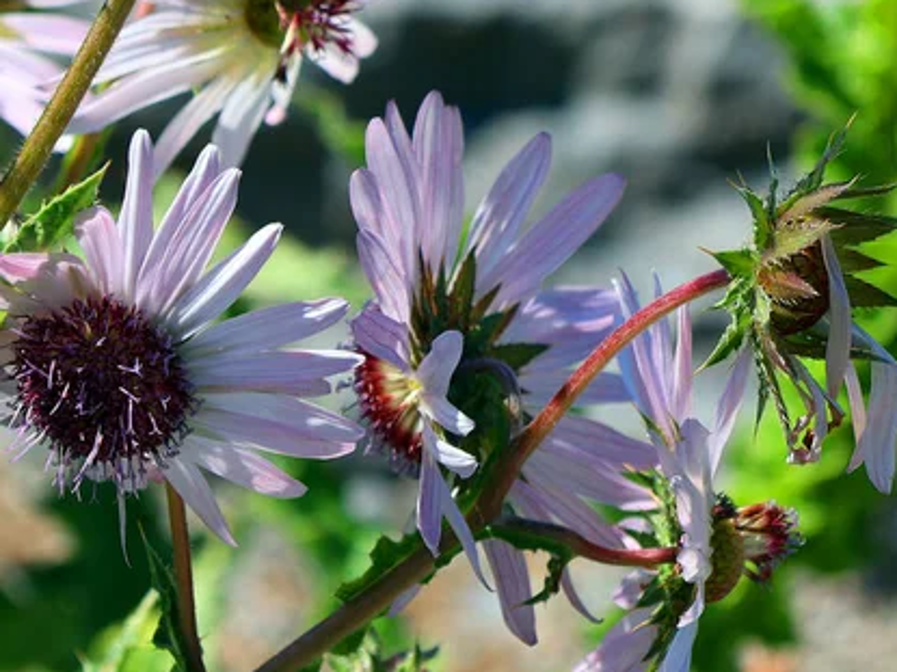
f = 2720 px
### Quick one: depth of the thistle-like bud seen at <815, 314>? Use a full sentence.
The distance between the lens and the thistle-like bud seen at <815, 314> is 39.5 cm.

